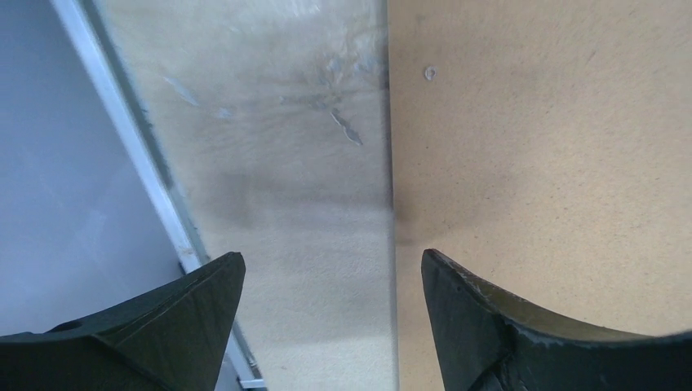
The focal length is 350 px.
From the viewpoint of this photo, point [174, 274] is 187 millimeters away.
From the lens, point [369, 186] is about 151 millimeters away.
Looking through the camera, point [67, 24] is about 121 millimeters away.
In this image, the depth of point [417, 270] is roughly 175 millimeters.
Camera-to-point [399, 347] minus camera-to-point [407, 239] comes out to 43 millimeters.
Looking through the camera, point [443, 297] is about 117 millimeters away.
